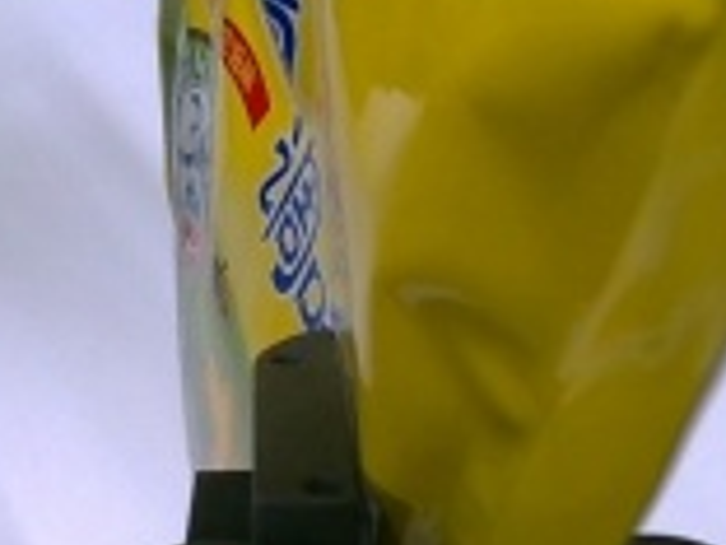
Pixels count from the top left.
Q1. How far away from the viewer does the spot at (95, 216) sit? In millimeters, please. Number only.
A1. 443

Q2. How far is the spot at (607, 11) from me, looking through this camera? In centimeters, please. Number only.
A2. 4.7

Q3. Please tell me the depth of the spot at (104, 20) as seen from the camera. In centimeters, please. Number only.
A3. 55.6

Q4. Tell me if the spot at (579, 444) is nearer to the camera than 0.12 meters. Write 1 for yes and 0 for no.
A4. 1

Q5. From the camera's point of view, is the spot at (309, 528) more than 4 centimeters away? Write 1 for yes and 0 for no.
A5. 1

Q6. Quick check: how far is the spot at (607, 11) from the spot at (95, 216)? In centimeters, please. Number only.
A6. 41.7

